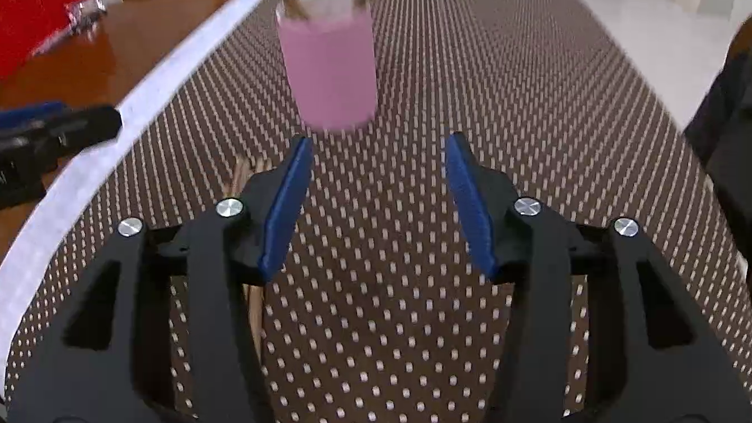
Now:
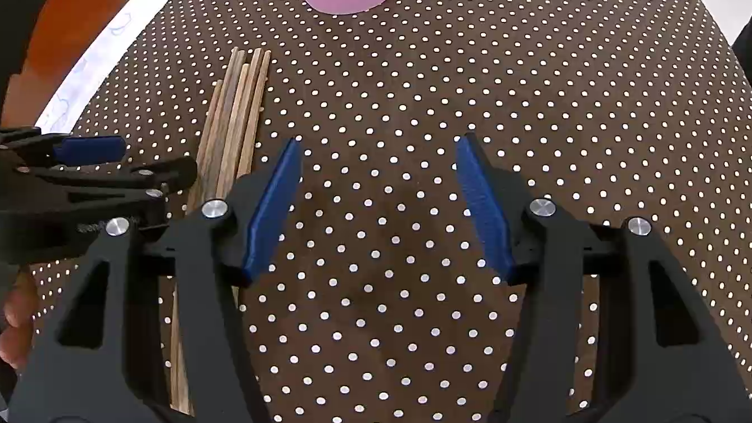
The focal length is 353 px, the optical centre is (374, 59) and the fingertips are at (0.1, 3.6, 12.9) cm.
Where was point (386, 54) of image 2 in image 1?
[371, 165]
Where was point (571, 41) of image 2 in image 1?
[536, 150]
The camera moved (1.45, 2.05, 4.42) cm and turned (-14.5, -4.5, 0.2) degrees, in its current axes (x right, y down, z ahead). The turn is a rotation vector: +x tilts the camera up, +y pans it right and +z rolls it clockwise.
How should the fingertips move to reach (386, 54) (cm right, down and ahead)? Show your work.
Match in image 1: (371, 165)
Lens distortion: too large to triangulate
Estimated depth ≈ 25.9 cm
Right of the camera = (x - centre x) · depth / focal length = (386 - 374) · 25.9 / 353 = 0.9 cm
Down from the camera = (y - centre y) · depth / focal length = (54 - 59) · 25.9 / 353 = -0.4 cm
Offset = (right, down, depth) - fingertips = (0.9, -0.4, 25.9) - (0.1, 3.6, 12.9) = (0.8, -4.0, 13.0) cm
Between the fingers? no
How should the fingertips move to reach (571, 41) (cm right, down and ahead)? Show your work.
Match in image 1: (536, 150)
Lens distortion: too large to triangulate
Estimated depth ≈ 24.3 cm
Right of the camera ≈ 15.3 cm
Down from the camera ≈ -1.4 cm
Offset = (right, down, depth) - fingertips = (15.3, -1.4, 24.3) - (0.1, 3.6, 12.9) = (15.2, -5.0, 11.4) cm
Between the fingers? no
